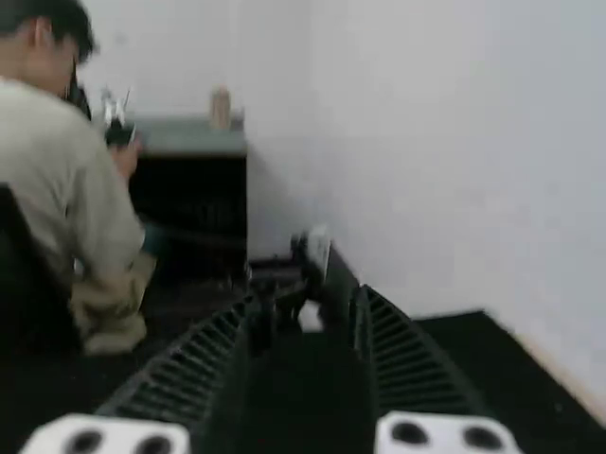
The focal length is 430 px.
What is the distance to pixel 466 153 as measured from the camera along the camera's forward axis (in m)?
0.868

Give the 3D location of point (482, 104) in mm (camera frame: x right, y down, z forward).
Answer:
(352, -221, 822)

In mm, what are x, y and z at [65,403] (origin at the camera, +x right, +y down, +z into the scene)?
(-278, 220, 518)

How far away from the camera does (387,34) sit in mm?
1192

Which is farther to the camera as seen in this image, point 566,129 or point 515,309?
point 515,309

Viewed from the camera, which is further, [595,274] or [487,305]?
[487,305]

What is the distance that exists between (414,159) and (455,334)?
538 mm

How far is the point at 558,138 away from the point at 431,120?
38.1 cm

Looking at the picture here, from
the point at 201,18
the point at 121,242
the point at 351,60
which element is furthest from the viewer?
the point at 201,18

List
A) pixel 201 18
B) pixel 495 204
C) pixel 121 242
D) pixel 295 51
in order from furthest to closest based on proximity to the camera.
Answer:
pixel 201 18, pixel 295 51, pixel 121 242, pixel 495 204

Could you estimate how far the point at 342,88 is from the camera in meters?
1.486

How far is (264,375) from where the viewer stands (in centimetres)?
54.9

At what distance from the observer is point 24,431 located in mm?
480

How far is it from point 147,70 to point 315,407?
2123 mm

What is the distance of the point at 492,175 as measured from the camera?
0.787 meters

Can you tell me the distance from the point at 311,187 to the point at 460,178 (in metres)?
0.989

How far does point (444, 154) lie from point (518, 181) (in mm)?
241

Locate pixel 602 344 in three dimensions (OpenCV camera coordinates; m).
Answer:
(0.398, 0.162, 0.559)

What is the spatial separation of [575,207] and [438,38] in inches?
21.04

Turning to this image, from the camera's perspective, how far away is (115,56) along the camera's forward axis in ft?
7.076

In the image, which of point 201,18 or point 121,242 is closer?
point 121,242

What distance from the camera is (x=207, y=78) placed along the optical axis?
7.446 ft

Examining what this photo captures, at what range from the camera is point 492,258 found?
78.0 cm
